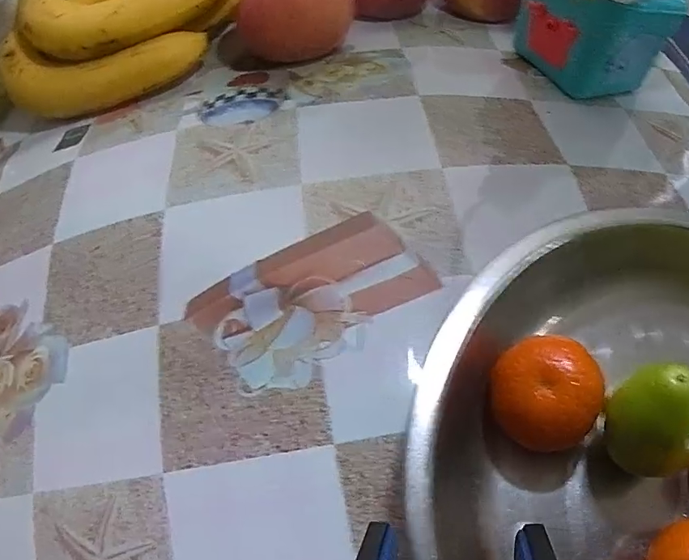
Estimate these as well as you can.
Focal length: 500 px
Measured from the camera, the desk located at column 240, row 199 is 22.7 centimeters away.
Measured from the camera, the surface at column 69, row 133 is 27.9 centimeters away.
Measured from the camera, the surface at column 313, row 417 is 17.1 centimeters away.
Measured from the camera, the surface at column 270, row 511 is 15.5 centimeters away.
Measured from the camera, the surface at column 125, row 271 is 21.2 centimeters away.
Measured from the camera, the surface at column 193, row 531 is 15.2 centimeters away.
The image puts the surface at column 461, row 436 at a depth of 14.7 centimeters.
